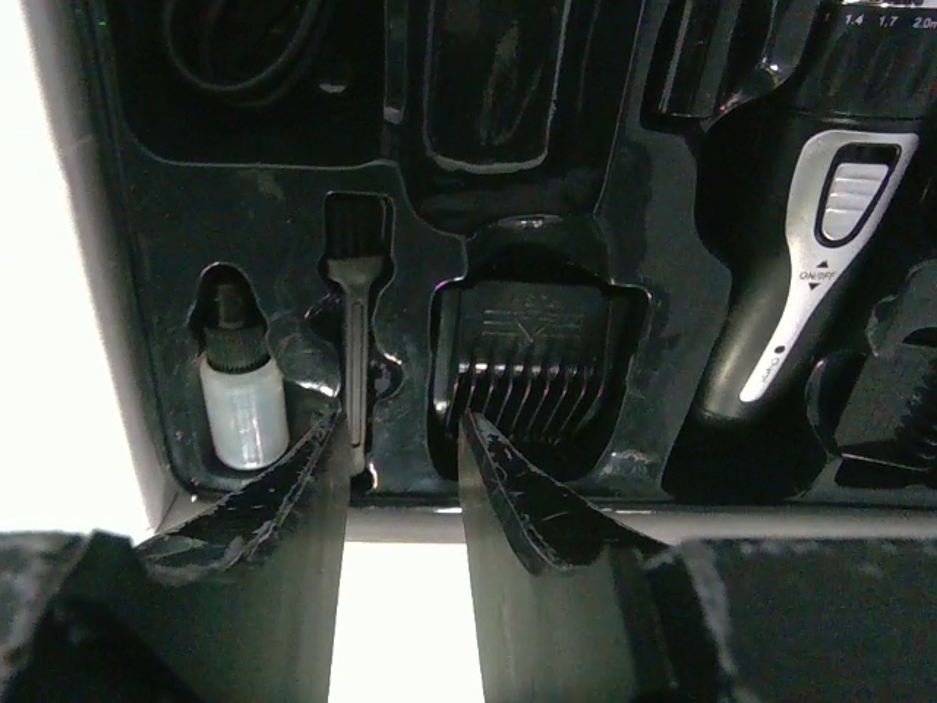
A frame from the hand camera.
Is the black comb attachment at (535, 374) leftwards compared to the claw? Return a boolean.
false

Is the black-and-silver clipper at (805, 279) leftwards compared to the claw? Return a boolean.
false

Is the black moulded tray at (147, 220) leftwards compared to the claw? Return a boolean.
true

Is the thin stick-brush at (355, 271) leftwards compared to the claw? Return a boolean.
true

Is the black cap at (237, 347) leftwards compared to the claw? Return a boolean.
true

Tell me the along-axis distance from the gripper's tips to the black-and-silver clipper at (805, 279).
about 0.027 metres

